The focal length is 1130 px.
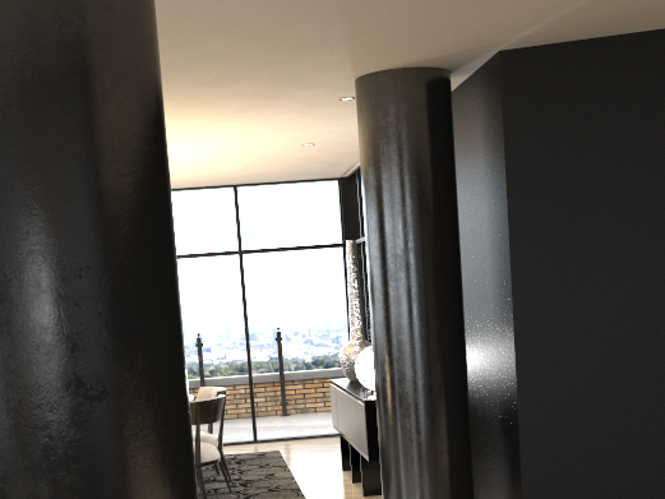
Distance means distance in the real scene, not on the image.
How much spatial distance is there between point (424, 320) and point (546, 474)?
111 cm

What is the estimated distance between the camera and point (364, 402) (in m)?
7.87

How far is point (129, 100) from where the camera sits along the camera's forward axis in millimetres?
3017

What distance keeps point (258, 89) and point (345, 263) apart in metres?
5.39

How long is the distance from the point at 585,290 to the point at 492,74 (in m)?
1.29

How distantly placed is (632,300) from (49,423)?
3.97 metres

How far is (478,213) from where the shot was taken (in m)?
6.85

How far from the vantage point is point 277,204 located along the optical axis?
12.1m

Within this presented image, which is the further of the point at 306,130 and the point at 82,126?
the point at 306,130

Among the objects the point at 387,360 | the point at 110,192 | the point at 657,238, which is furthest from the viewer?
the point at 387,360

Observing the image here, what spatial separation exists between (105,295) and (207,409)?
569 cm

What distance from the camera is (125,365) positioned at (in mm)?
2916

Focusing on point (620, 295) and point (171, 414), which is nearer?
point (171, 414)

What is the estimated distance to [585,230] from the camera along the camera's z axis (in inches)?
240

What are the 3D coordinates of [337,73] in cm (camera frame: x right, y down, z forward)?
(3, -96, 652)

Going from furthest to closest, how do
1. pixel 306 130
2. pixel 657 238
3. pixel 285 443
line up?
pixel 285 443, pixel 306 130, pixel 657 238

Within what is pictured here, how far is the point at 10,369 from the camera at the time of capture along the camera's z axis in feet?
9.04

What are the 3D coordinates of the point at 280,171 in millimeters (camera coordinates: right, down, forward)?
(-507, -734, 11152)

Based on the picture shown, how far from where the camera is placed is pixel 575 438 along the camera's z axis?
607cm

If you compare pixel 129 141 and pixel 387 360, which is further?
pixel 387 360

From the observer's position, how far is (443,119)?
6587 mm

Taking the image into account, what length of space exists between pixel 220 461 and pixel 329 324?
3.61m

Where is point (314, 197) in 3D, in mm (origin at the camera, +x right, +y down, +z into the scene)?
(-190, -535, 12143)
